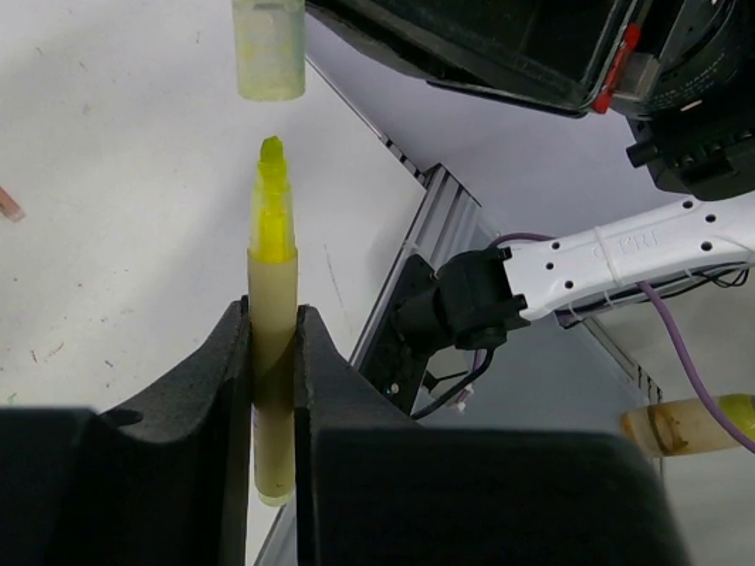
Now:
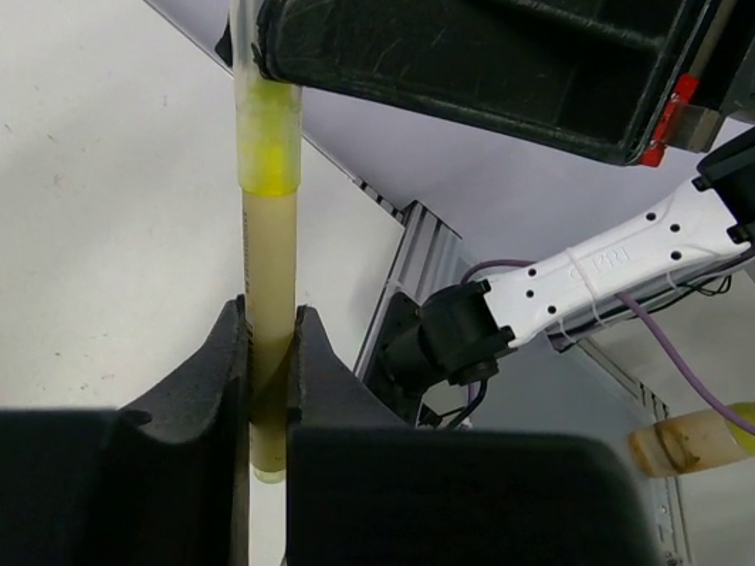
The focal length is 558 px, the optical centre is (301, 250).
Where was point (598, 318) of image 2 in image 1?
[608, 299]
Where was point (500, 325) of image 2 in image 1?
[514, 293]
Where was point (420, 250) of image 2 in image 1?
[439, 214]
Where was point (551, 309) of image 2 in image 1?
[568, 284]
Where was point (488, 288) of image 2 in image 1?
[509, 255]
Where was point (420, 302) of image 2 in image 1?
[436, 267]
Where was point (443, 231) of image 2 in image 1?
[463, 197]
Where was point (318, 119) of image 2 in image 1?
[350, 71]
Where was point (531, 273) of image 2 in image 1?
[554, 246]
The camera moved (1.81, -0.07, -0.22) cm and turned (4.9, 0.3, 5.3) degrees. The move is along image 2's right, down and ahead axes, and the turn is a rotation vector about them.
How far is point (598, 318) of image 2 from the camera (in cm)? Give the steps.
Match in image 1: (608, 299)
Lens distortion: small
With the camera's turn undone = (608, 299) rotated by (-4.9, -0.3, -5.3) degrees = (612, 319)
Parallax in x = 612 - 598 = 14 px
Pixels from centre = 612 - 301 = 311 px
Depth = (focal length * move right - pixels from centre * move ahead) / parallax = (558 * 1.81 - 311 * (-0.22)) / 14 = (1009.98 - (-68.42)) / 14 = 1078.4 / 14 = 77.0 cm
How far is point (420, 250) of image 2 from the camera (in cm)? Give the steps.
Match in image 1: (439, 214)
Lens distortion: small
With the camera's turn undone = (439, 214) rotated by (-4.9, -0.3, -5.3) degrees = (434, 249)
Parallax in x = 434 - 420 = 14 px
Pixels from centre = 434 - 301 = 133 px
Depth = (focal length * move right - pixels from centre * move ahead) / parallax = (558 * 1.81 - 133 * (-0.22)) / 14 = (1009.98 - (-29.26)) / 14 = 1039.24 / 14 = 74.2 cm
